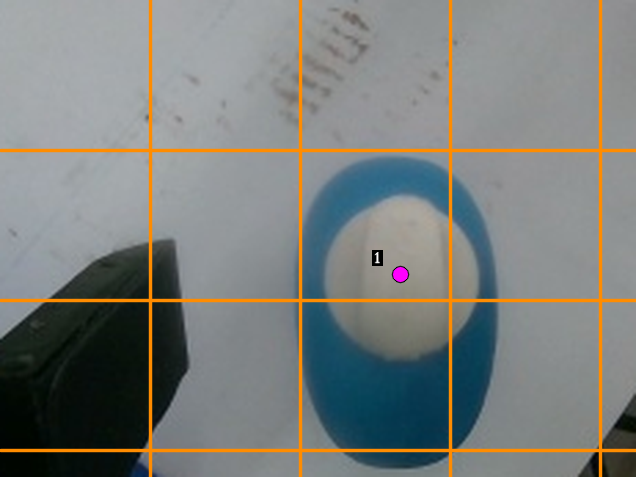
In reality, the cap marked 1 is 3.2 cm wide.
